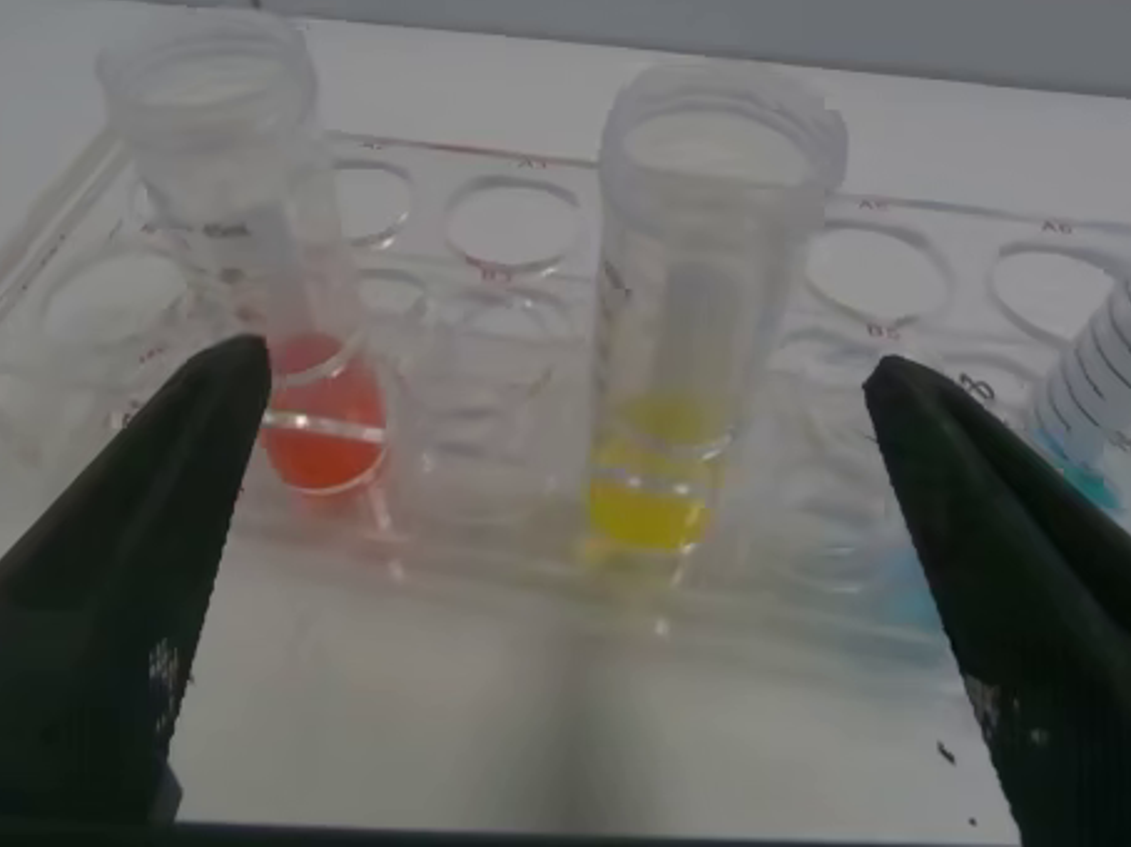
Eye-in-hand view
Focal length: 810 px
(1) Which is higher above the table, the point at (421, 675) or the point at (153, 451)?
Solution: The point at (153, 451).
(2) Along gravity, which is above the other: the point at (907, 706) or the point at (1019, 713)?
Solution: The point at (1019, 713).
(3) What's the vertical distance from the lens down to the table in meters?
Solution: 0.184 meters.
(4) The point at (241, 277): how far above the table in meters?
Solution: 0.096 meters.
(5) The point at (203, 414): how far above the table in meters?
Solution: 0.105 meters.
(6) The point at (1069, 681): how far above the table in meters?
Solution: 0.105 meters.
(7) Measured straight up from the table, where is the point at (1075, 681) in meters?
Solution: 0.106 meters.
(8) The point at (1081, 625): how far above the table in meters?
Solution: 0.108 meters.
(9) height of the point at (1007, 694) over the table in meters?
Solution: 0.094 meters.
